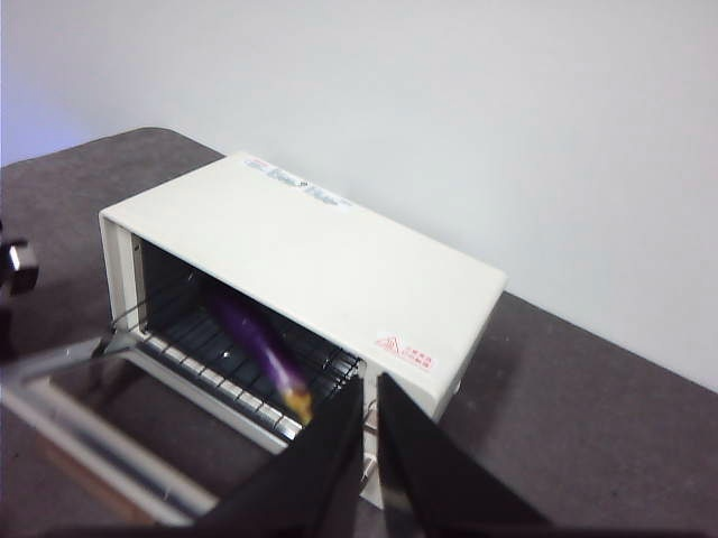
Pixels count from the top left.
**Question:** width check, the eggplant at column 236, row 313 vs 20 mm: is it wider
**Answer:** Yes.

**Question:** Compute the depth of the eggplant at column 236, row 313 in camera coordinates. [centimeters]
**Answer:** ~56.4 cm.

